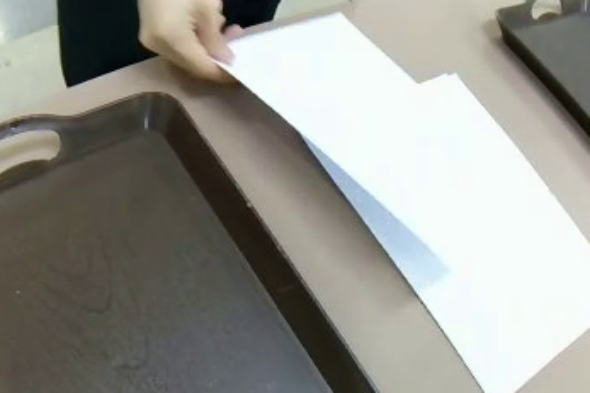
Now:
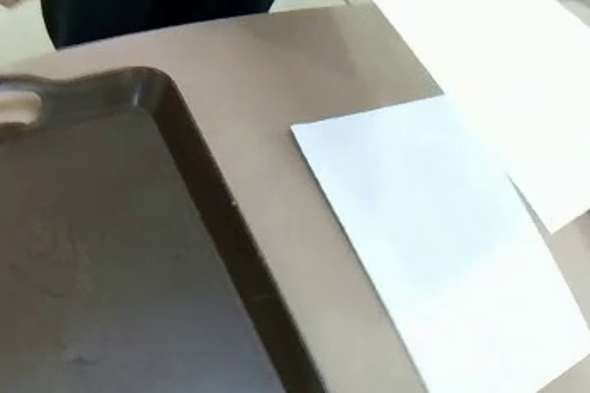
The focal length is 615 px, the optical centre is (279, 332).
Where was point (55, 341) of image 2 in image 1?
[101, 351]
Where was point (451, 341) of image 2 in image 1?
[476, 306]
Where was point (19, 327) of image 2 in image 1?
[66, 343]
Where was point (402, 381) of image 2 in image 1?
[432, 350]
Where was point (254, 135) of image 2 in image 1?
[263, 139]
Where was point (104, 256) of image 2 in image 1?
[137, 269]
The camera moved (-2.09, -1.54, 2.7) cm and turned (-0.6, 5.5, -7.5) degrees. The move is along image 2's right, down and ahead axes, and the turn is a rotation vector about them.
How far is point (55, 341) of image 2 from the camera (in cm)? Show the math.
In image 1: (101, 351)
Lens distortion: too large to triangulate
Estimated depth: about 37.8 cm
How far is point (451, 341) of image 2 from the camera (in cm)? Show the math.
In image 1: (476, 306)
Lens distortion: too large to triangulate
Estimated depth: about 49.7 cm
